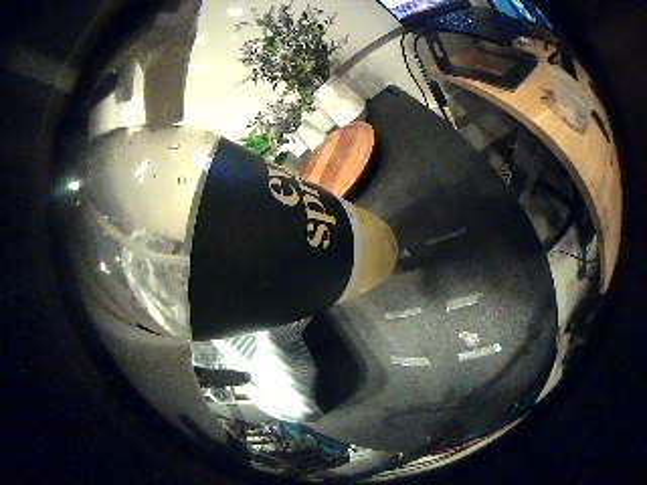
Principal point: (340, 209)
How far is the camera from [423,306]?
0.461 ft

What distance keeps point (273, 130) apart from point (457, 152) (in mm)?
450

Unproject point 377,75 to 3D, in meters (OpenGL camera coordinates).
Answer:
(0.123, 0.480, -0.443)

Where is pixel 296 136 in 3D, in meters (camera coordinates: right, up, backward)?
(-0.143, 0.208, -0.421)

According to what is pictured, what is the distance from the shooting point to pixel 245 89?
464 millimetres

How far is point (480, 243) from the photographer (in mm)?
128

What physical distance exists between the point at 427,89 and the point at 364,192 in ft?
1.885

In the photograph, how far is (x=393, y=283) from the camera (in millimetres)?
178

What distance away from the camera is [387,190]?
0.830 ft

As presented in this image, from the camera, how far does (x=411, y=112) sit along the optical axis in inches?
11.75

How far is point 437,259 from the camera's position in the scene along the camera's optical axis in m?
0.156

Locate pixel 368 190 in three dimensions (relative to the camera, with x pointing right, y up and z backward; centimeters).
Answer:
(4.8, 2.8, -28.3)

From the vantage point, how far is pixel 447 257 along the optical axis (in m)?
0.148

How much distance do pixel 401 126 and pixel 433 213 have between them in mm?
221

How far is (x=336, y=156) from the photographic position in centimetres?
34.8

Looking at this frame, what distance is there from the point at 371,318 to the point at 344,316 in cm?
4.6

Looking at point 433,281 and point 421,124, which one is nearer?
point 433,281

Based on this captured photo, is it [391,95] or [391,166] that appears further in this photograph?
[391,95]

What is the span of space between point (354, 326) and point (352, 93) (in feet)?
1.633

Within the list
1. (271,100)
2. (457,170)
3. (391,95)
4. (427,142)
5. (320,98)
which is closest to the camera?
(457,170)

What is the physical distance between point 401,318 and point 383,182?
21.3 centimetres

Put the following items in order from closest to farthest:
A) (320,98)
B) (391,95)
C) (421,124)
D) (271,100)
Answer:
(421,124), (320,98), (391,95), (271,100)

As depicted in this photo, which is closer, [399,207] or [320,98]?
[399,207]
